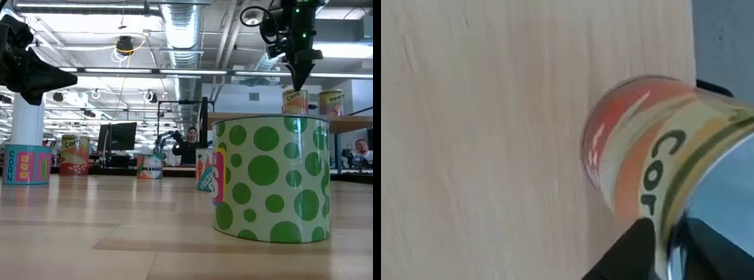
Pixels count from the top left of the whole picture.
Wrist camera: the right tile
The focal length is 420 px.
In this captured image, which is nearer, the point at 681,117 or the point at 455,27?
the point at 681,117

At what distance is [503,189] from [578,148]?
36 millimetres

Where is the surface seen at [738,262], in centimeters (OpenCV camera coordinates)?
(3.2, 2.3, 7.3)

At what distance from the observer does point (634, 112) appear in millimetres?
147

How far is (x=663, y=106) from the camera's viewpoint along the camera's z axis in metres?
0.134

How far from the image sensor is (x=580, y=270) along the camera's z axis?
19.5cm

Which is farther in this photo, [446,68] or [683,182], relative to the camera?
[446,68]

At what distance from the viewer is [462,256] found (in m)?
0.181

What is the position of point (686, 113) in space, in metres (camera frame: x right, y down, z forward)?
(0.036, -0.008, 0.122)

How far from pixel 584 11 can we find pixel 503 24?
0.031m

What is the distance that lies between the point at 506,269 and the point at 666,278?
10.2 centimetres

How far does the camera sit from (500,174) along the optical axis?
0.577ft

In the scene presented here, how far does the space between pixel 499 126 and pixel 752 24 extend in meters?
1.076

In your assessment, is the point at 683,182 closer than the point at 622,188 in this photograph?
Yes

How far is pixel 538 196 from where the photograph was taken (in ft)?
0.595

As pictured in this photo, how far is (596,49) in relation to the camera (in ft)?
0.558

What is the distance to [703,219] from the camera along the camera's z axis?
116 millimetres
